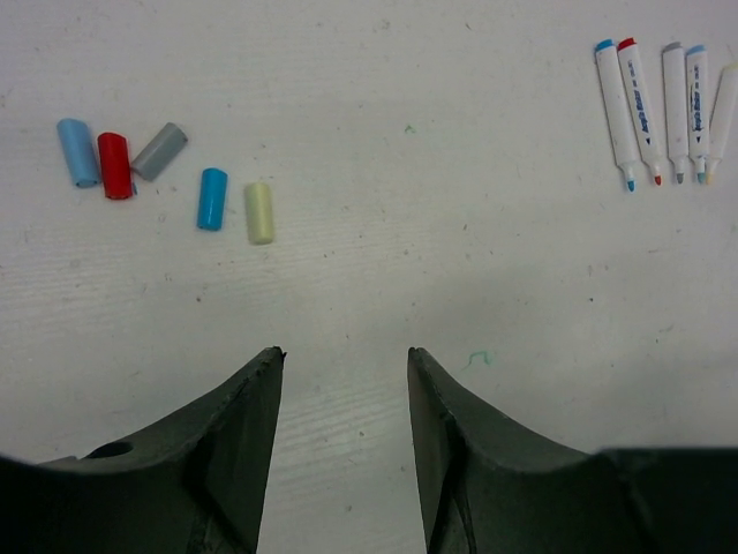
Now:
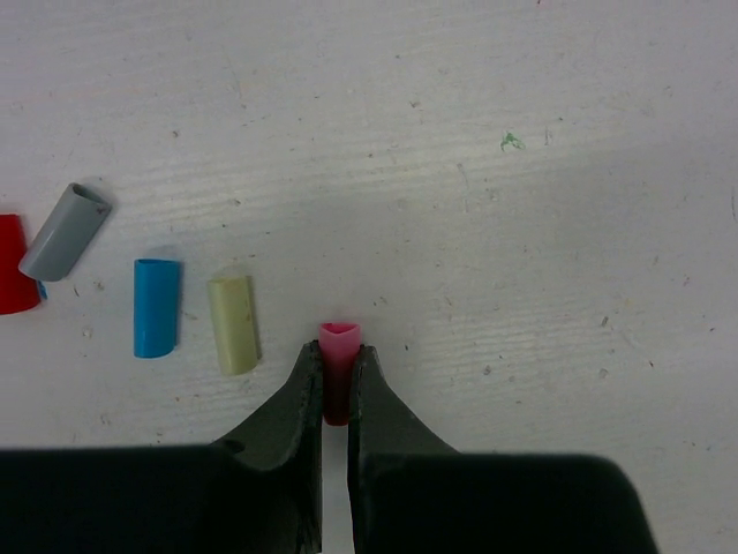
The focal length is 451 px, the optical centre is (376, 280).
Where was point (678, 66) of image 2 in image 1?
[485, 102]
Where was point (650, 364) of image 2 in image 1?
[491, 252]
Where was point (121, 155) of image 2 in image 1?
[195, 113]
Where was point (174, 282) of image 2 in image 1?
[225, 186]
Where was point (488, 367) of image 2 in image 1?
[406, 250]
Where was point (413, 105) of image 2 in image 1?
[360, 105]
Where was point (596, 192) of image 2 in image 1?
[454, 158]
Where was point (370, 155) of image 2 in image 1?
[338, 128]
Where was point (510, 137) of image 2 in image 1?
[410, 127]
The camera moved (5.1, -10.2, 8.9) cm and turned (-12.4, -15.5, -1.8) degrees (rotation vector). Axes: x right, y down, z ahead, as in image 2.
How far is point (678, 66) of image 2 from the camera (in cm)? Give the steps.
Match in image 1: (485, 102)
Lens distortion: small
Without the rotation = (485, 102) rotated by (12.4, 15.5, 1.8) degrees = (662, -50)
Parallax in y = -50 - 66 = -116 px
Pixels from centre = -50 - 280 = -330 px
Depth = (focal length · move down - pixels from centre · move ahead) / parallax = (451 · (-10.2) - (-330) · 8.9) / (-116) = (-4600.2 - (-2937)) / (-116) = -1663.2 / (-116) = 14.3 cm
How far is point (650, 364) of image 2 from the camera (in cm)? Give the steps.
Match in image 1: (491, 252)
Lens distortion: small
Without the rotation = (491, 252) rotated by (12.4, 15.5, 1.8) degrees = (646, 147)
Parallax in y = 147 - 364 = -217 px
Pixels from centre = 147 - 280 = -133 px
Depth = (focal length · move down - pixels from centre · move ahead) / parallax = (451 · (-10.2) - (-133) · 8.9) / (-217) = (-4600.2 - (-1183.7)) / (-217) = -3416.5 / (-217) = 15.7 cm
